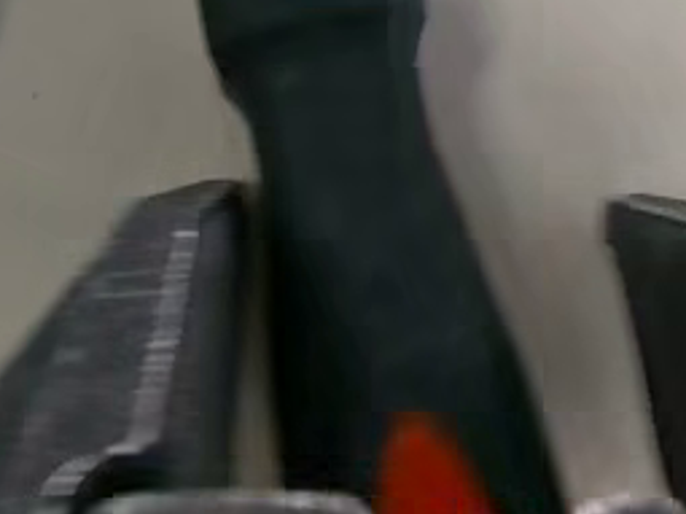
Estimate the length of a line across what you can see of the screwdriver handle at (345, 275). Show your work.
Real size ≈ 2.0 cm
Edge pixels: (269, 296), (469, 242)
Size in pixels = sqrt((469 - 269)^2 + (296 - 242)^2) = 207 px
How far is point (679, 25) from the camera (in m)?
0.118
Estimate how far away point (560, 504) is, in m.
0.090
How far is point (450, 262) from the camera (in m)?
0.099
